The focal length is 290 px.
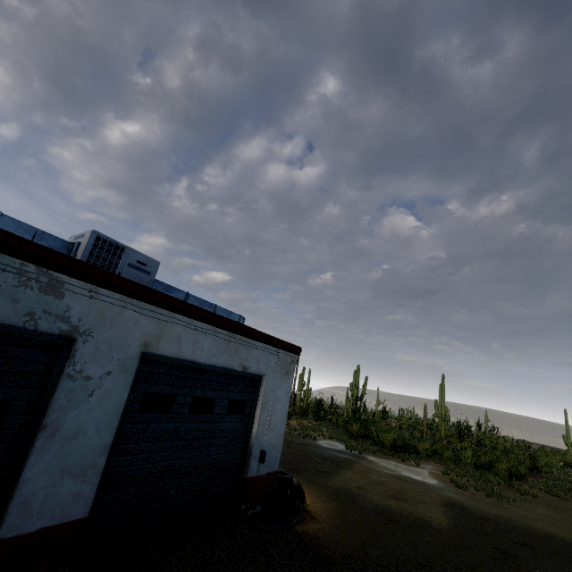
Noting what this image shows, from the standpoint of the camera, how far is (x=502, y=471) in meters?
20.0

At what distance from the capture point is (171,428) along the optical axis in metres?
5.46

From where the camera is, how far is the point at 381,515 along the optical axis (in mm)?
9117

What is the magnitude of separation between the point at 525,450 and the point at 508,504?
66.1 metres

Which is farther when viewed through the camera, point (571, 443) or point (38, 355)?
point (571, 443)

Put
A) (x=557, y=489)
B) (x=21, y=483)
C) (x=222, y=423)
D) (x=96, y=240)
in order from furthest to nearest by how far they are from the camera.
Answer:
(x=557, y=489) > (x=222, y=423) > (x=96, y=240) > (x=21, y=483)

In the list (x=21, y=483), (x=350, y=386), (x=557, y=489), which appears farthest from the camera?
(x=350, y=386)

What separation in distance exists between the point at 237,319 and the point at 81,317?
4684 mm

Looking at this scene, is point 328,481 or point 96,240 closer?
point 96,240

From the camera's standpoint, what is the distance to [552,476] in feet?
84.3

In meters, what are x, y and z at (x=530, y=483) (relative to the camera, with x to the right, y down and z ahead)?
(17.47, 14.15, 20.44)

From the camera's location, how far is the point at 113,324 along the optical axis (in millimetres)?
4508

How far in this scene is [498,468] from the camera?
20.5 m

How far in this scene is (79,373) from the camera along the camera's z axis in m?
4.10

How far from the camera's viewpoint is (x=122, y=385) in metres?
4.59

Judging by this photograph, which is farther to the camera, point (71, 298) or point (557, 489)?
point (557, 489)

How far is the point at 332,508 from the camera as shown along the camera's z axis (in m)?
8.73

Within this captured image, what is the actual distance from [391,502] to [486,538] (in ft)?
9.54

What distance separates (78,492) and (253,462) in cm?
401

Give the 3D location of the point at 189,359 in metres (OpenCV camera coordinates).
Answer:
(-1.90, 1.46, 5.66)

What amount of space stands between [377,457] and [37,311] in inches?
906

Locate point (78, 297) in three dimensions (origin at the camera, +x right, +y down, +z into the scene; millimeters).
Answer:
(-2991, 161, 4117)

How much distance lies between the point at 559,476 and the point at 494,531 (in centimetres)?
2688
